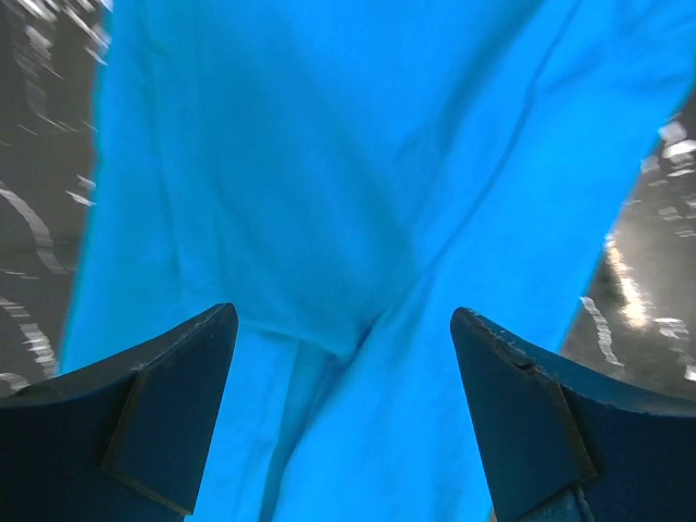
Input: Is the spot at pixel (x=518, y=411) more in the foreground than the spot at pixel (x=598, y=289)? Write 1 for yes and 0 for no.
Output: 1
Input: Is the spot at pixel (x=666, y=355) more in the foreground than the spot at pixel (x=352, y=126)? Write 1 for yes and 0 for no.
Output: 0
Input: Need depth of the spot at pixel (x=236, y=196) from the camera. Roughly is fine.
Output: approximately 7 in
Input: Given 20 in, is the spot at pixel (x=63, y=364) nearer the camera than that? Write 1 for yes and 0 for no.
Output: 1
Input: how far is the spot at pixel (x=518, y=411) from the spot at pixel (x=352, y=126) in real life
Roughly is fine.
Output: approximately 5 in
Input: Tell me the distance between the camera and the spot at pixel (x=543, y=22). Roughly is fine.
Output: approximately 6 in
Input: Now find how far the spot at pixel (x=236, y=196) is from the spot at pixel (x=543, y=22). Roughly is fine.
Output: approximately 6 in
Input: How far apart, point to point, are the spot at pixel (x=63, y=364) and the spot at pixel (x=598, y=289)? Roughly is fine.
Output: approximately 10 in
